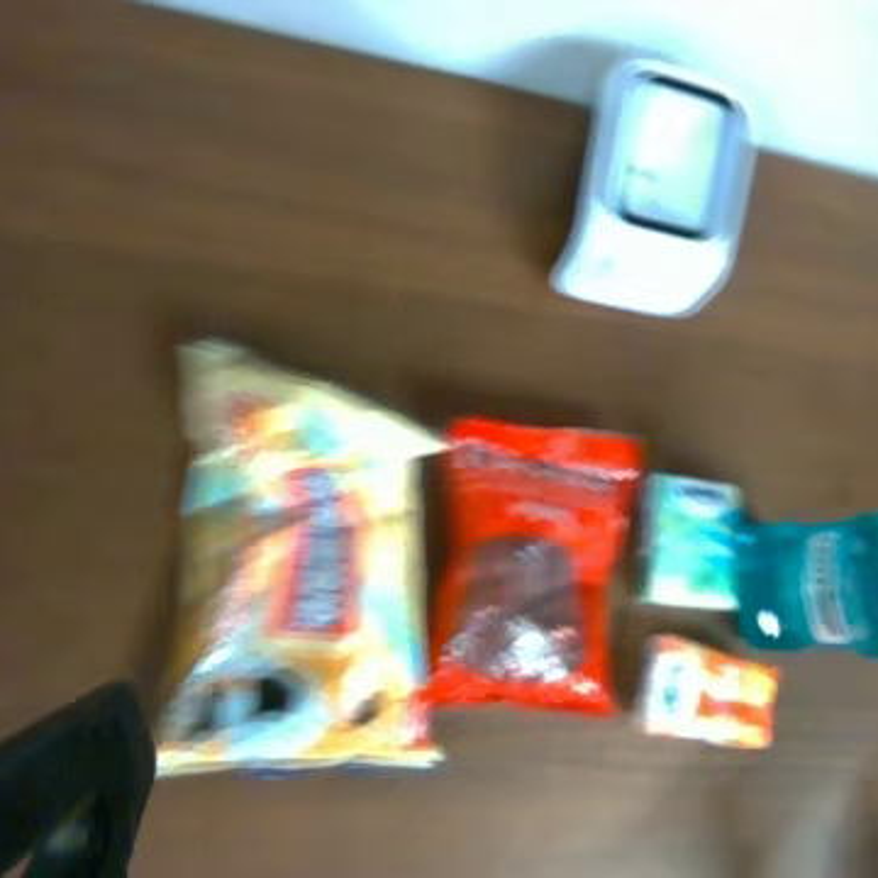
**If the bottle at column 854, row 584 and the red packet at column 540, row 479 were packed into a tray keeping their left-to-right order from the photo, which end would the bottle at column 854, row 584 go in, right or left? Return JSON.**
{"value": "right"}

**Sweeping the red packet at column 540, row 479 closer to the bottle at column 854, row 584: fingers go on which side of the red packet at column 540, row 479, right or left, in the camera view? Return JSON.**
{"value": "left"}

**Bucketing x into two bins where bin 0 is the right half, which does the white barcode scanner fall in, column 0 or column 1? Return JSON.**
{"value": "column 0"}

